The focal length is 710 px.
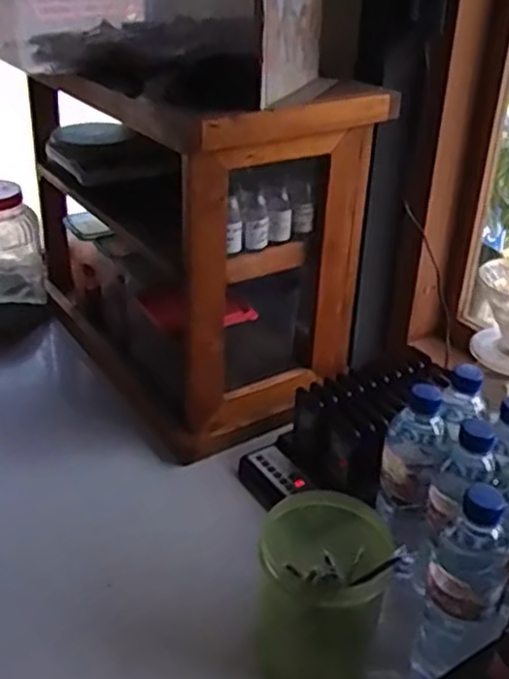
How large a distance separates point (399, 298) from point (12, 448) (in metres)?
0.611

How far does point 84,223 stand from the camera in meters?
1.222

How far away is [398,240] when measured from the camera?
1073 mm

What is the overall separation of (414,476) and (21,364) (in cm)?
70.8

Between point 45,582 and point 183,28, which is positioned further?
point 183,28

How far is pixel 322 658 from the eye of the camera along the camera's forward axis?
67.9 centimetres

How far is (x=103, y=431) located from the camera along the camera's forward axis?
102.2 cm

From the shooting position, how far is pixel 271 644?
68.5 centimetres

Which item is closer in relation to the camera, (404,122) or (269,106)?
(269,106)

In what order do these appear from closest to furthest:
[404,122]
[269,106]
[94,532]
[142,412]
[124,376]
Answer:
1. [269,106]
2. [94,532]
3. [404,122]
4. [142,412]
5. [124,376]

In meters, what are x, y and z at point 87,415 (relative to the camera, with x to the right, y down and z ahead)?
(-0.246, 0.111, 1.064)

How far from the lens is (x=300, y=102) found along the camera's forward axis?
30.85 inches

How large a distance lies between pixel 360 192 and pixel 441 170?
157mm

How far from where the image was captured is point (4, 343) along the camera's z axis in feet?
3.884

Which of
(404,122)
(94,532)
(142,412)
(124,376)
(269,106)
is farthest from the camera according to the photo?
(124,376)

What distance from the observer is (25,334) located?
1.204 metres

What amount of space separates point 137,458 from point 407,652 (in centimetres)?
40.7

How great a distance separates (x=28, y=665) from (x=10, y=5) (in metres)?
0.785

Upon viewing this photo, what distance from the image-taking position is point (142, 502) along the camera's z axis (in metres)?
0.881

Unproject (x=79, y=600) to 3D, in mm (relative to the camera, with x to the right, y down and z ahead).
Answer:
(-184, 273, 771)

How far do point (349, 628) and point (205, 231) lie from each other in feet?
1.438

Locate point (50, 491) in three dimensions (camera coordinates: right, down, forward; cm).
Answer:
(-25.5, 18.8, 90.6)

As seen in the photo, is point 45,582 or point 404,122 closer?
point 45,582
